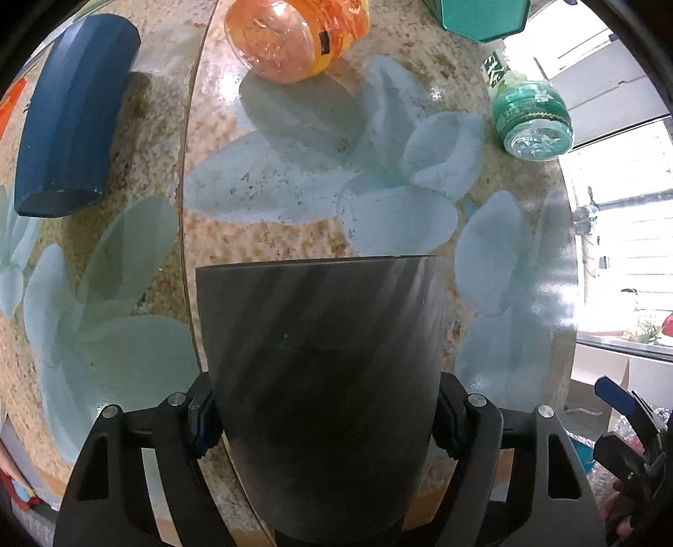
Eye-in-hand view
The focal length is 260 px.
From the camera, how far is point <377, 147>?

0.130 m

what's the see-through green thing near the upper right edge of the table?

It looks like a green plastic bottle lying on its side.

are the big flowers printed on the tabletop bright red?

No, they're pale blue

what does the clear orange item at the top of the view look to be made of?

Clear plastic

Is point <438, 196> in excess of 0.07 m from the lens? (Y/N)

Y

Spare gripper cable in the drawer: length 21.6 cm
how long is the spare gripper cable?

21.6 cm

